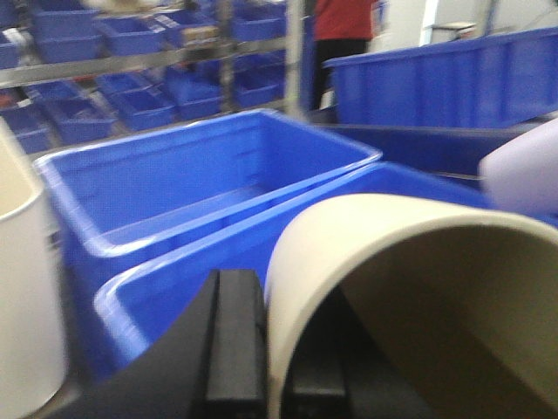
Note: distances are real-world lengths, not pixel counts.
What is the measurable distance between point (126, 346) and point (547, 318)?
11.20 inches

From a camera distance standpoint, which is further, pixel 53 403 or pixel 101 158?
pixel 101 158

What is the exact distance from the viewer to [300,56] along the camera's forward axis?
864 millimetres

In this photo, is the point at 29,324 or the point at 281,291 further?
the point at 29,324

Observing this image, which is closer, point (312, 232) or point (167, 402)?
point (167, 402)

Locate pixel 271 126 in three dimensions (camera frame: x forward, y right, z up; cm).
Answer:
(83.8, 0.5, 12.5)

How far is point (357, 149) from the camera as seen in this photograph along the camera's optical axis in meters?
0.672

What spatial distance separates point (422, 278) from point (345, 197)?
0.043 metres

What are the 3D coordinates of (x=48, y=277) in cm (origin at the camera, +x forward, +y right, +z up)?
(42.2, -21.4, -8.5)

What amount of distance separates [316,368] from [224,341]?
0.019 m

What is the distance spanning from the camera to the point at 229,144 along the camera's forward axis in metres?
0.839

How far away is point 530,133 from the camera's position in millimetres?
340

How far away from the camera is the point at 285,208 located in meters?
0.500

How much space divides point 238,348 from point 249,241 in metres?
0.390

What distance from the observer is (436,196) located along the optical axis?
1.819 feet

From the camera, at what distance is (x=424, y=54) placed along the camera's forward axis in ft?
2.567

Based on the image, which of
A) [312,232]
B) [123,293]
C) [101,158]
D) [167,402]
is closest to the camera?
[167,402]

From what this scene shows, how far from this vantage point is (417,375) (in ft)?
0.489

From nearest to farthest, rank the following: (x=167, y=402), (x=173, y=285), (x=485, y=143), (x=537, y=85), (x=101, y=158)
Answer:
(x=167, y=402) < (x=173, y=285) < (x=485, y=143) < (x=101, y=158) < (x=537, y=85)

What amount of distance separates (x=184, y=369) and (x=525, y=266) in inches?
3.65

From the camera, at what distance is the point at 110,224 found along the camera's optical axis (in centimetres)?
74.2

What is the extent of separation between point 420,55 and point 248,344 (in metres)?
0.803

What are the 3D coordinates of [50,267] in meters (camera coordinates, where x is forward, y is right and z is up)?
(0.425, -0.214, -0.076)
